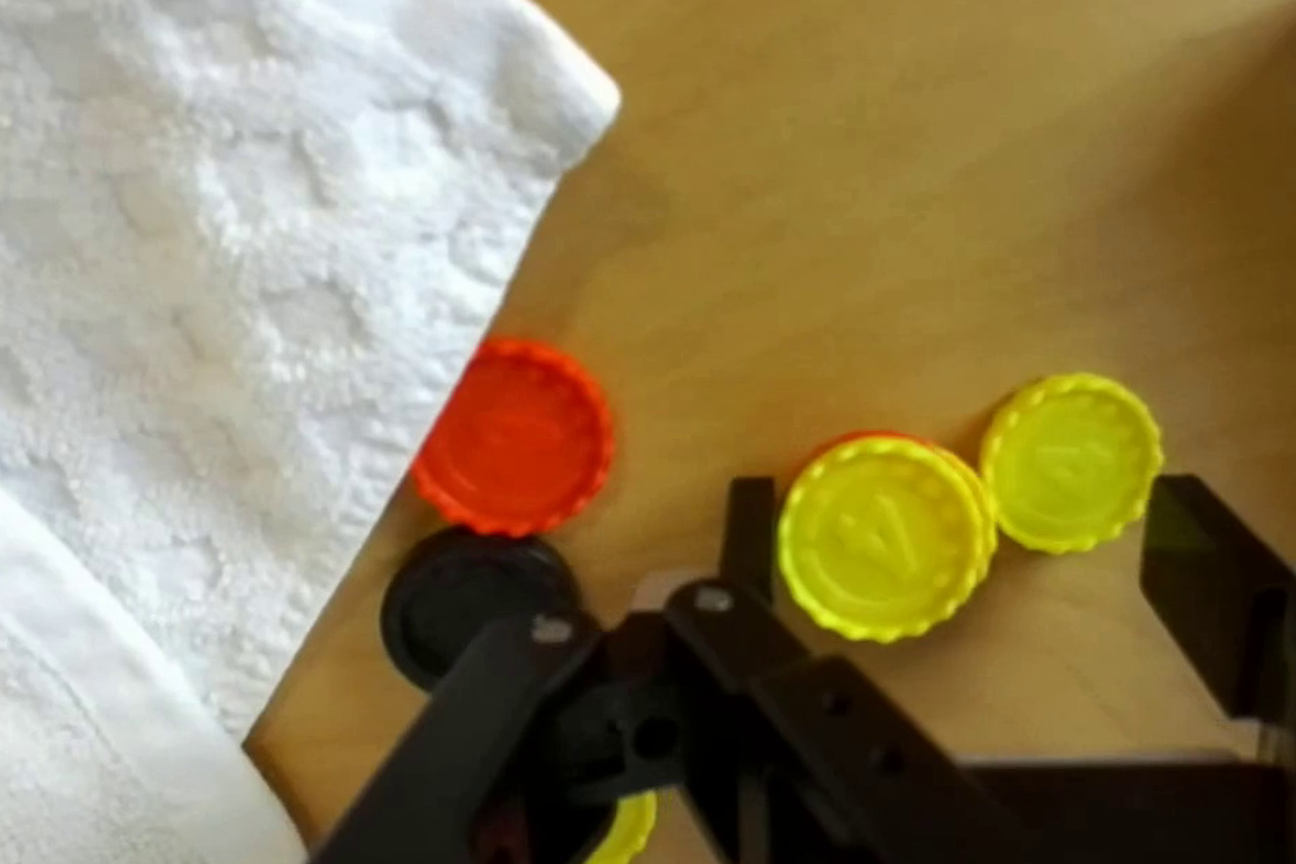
Q1. How wide does the loose yellow disc near <1073, 461> measure, in centimeters?
A1. 3.1 cm

Q2. Say the depth of the stacked discs near <881, 537>. Measure in centimeters.
A2. 16.6 cm

Q3. Which of the white cloth near <202, 251> or the red disc near <517, 439> is the shorter distance from the camera?
A3. The white cloth

